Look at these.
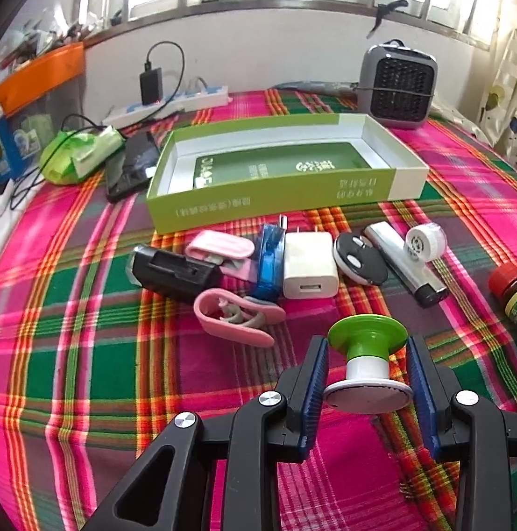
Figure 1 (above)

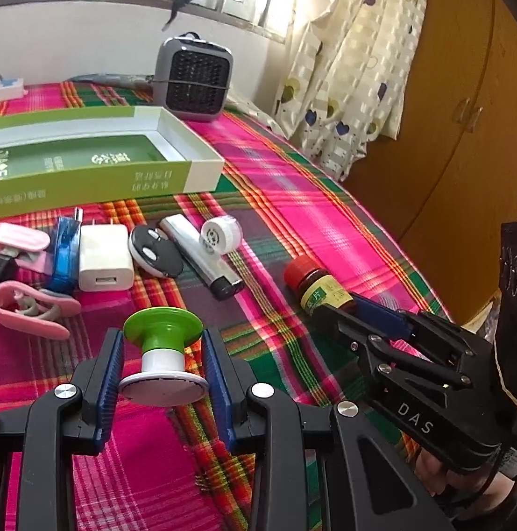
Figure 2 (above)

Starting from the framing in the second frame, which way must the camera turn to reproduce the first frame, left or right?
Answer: Left.
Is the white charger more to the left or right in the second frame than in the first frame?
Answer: Left.
